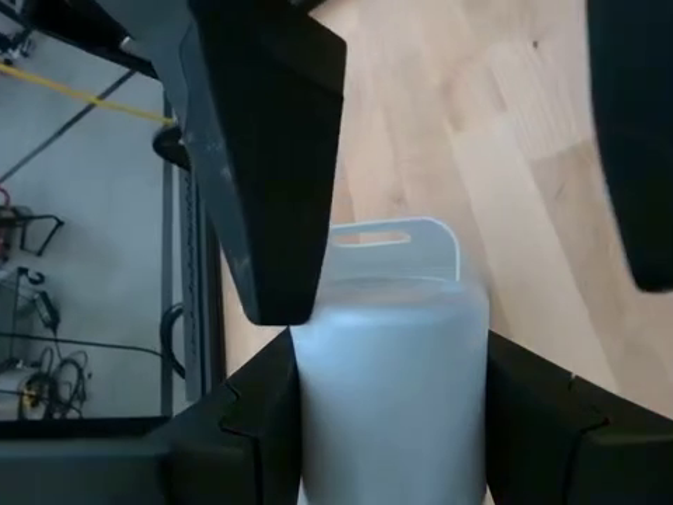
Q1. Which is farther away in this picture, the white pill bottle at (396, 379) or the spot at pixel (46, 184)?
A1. The spot at pixel (46, 184).

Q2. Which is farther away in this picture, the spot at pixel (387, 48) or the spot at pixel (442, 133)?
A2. The spot at pixel (387, 48).

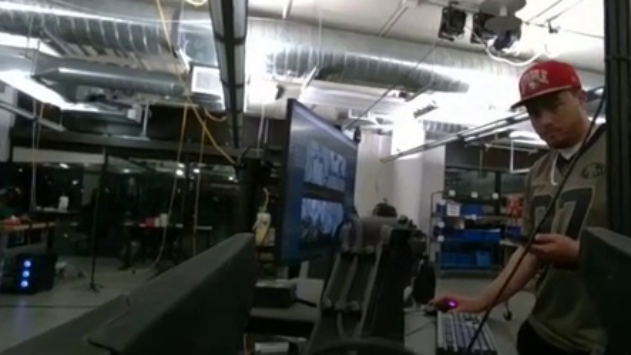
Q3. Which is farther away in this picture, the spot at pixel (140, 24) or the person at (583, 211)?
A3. The spot at pixel (140, 24).

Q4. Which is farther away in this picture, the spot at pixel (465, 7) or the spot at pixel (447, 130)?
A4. The spot at pixel (447, 130).

